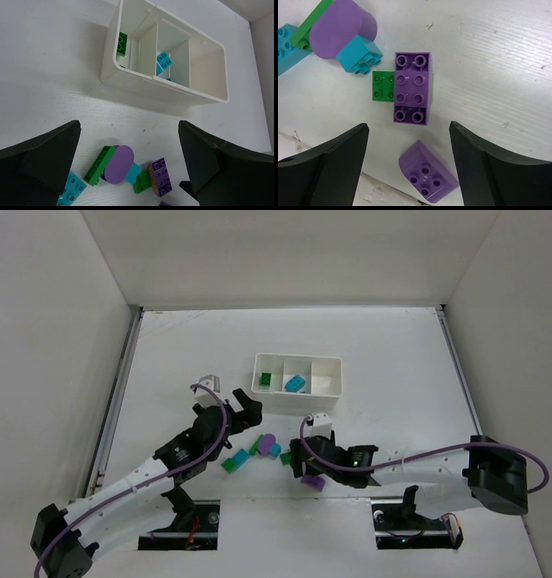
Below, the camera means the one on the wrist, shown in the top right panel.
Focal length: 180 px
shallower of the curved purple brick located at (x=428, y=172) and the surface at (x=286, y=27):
the curved purple brick located at (x=428, y=172)
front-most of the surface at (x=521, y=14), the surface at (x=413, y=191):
the surface at (x=521, y=14)
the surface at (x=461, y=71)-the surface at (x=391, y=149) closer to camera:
the surface at (x=461, y=71)
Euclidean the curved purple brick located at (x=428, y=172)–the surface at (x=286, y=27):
21cm
